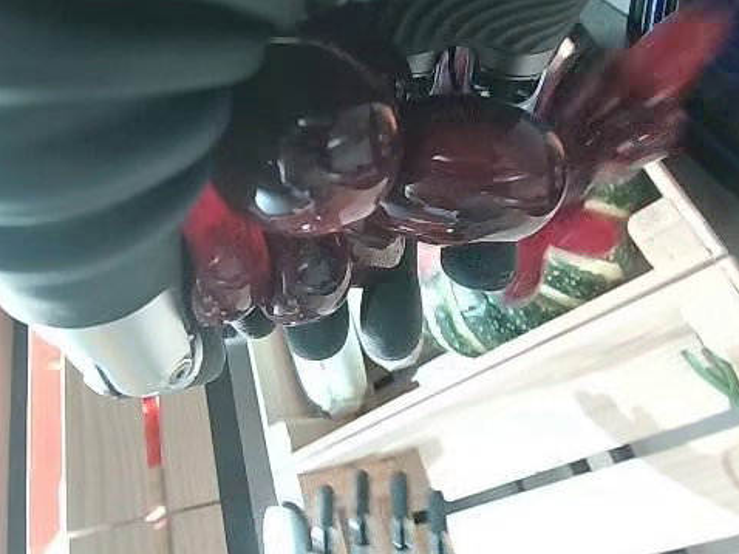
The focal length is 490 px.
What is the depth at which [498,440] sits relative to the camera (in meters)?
0.436

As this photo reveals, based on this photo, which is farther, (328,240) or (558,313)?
(558,313)

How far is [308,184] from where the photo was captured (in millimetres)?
70

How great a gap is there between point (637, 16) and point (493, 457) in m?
0.359

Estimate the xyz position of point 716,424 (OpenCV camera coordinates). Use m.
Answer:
(0.242, 0.103, 0.340)

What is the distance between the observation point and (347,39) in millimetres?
72

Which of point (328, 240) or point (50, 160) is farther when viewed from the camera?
point (328, 240)

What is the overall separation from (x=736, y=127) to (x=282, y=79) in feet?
1.154

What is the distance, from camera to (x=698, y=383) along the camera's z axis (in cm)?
35.2

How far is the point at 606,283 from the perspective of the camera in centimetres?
29.7

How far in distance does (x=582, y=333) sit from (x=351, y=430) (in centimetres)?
20.0

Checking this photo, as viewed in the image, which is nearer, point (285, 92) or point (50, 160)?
point (50, 160)

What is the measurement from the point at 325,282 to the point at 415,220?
20 millimetres

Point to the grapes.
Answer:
[459,166]

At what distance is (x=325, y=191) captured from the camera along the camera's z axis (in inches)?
2.76

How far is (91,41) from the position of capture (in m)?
0.041

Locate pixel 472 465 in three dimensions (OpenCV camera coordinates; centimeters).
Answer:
(9.7, 17.6, 44.8)

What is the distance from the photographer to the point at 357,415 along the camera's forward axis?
0.454 meters
